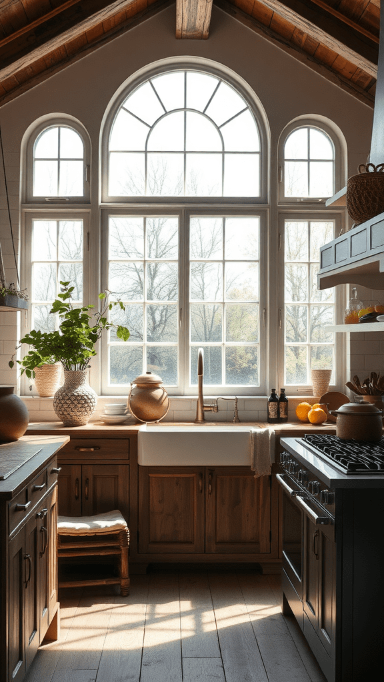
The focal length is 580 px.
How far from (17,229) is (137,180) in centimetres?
104

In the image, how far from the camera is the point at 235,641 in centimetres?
303

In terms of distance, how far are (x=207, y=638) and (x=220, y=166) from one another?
11.4 ft

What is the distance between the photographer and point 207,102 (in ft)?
15.8

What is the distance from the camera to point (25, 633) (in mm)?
2393

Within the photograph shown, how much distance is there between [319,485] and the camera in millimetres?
2459

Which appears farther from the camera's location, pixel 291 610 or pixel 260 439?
pixel 260 439

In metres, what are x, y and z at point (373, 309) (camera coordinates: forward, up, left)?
(3.54, 0.19, -1.10)

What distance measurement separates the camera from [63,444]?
326cm

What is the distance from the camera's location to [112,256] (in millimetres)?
4766

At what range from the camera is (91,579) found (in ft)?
12.3

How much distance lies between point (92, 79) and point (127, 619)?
3.92 metres

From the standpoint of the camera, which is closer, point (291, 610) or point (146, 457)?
point (291, 610)

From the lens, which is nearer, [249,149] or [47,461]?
[47,461]

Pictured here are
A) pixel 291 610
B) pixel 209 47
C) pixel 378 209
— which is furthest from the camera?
pixel 209 47

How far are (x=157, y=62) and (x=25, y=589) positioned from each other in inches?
158

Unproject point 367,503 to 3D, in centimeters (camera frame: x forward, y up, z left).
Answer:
(220, -61, -66)

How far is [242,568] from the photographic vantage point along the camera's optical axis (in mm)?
4113

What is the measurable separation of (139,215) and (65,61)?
132cm

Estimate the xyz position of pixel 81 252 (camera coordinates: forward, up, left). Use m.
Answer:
(4.73, 0.71, 0.89)

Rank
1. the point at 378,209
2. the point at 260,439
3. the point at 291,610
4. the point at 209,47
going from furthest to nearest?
the point at 209,47
the point at 260,439
the point at 291,610
the point at 378,209

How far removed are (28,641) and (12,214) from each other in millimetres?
3225

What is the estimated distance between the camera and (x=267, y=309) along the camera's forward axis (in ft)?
15.6
